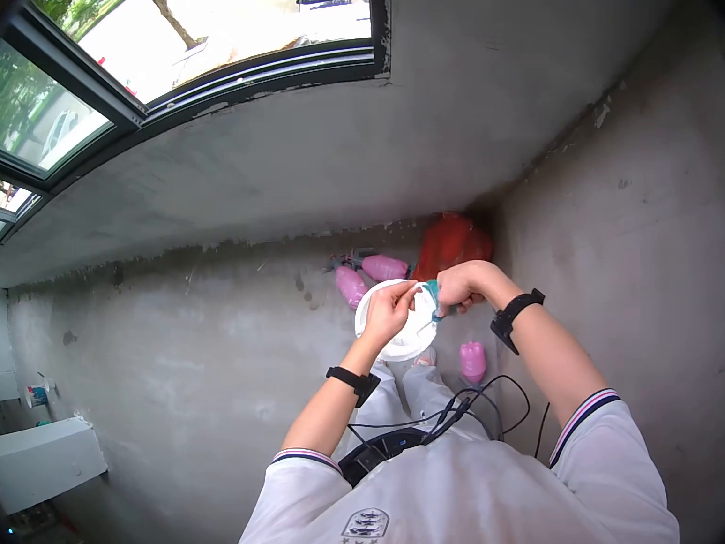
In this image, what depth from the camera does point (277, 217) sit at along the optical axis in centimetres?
136.6

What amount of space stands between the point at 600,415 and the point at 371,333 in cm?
36.8

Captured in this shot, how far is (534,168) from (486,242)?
19.99 inches

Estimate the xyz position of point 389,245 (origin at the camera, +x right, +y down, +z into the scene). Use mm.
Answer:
(147, -142, 1562)

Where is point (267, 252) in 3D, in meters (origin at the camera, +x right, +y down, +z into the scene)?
(-0.572, -0.117, 1.660)

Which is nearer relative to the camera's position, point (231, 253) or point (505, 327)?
point (505, 327)

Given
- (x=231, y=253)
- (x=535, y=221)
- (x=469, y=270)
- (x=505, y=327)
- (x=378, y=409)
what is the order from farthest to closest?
(x=231, y=253)
(x=535, y=221)
(x=378, y=409)
(x=469, y=270)
(x=505, y=327)

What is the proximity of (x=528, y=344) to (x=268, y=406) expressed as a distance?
5.465ft

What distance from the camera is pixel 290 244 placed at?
5.377 ft

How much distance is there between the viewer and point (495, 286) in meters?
0.366

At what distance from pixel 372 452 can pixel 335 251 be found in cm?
121.1

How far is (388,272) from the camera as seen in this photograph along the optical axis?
55.76 inches

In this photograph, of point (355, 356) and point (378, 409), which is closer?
point (355, 356)

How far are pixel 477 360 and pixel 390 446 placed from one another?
1009 mm

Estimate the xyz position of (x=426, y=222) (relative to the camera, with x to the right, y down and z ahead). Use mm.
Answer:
(360, -277, 1569)

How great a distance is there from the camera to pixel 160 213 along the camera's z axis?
3.492ft

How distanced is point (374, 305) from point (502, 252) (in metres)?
1.006

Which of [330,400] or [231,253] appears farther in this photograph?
[231,253]

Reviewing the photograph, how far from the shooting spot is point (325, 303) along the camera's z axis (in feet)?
5.082

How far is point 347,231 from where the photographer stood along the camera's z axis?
1.612 m

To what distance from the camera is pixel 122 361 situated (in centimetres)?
181.3

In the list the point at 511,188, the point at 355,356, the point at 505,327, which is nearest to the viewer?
the point at 505,327

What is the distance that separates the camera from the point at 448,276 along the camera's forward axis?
0.441 meters
